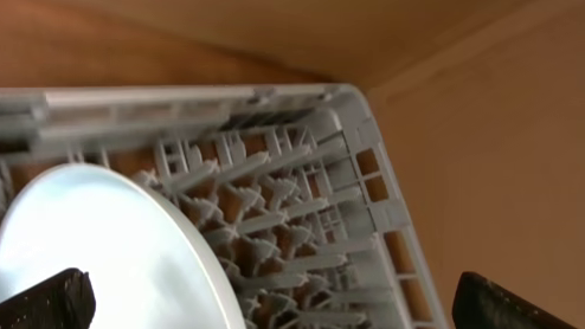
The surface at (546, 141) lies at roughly 427 mm from the camera.
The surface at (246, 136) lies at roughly 417 mm from the camera.
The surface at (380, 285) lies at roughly 446 mm from the camera.
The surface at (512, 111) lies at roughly 452 mm from the camera.
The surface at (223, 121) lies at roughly 361 mm from the camera.
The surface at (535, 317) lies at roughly 73 mm from the camera.
